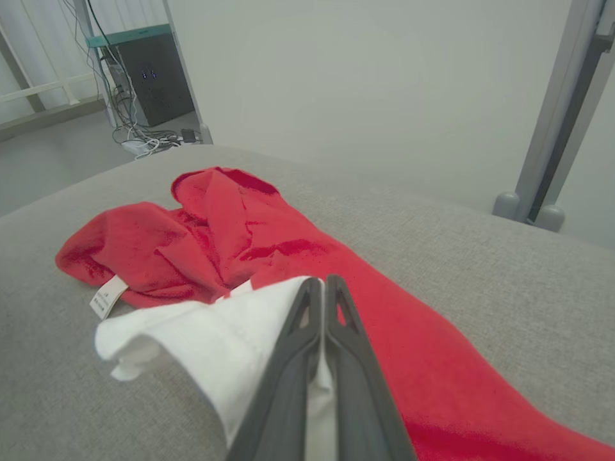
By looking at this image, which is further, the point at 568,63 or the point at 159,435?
the point at 568,63

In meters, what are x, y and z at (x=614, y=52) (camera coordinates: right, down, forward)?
(0.398, -0.232, 0.395)

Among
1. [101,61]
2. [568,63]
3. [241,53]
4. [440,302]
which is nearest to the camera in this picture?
[440,302]

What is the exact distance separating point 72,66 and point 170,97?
2.380ft

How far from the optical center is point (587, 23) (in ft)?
1.343

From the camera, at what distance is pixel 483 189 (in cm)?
60.6

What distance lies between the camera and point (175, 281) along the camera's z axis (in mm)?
222

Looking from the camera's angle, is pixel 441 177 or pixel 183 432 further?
pixel 441 177

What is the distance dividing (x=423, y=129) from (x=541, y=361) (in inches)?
21.58

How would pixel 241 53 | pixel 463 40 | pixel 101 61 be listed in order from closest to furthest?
pixel 463 40 → pixel 241 53 → pixel 101 61

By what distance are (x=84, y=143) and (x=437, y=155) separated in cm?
217.3

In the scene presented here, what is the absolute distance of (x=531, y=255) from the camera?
25.0 cm

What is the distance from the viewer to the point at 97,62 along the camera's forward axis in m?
1.603

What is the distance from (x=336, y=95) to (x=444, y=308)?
634 millimetres

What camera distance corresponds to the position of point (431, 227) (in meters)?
0.294

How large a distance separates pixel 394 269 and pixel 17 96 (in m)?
2.506

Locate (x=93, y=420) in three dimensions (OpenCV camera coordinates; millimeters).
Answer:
(-121, 107, 170)

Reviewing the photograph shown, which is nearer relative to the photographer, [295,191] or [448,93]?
[295,191]

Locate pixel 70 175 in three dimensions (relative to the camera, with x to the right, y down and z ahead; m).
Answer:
(-1.458, -0.340, 1.979)

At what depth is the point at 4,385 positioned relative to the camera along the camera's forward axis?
7.82 inches

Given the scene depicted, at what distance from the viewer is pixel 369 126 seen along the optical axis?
2.327ft

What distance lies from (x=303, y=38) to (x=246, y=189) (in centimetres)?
54.5

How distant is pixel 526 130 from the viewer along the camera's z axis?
51.4 centimetres
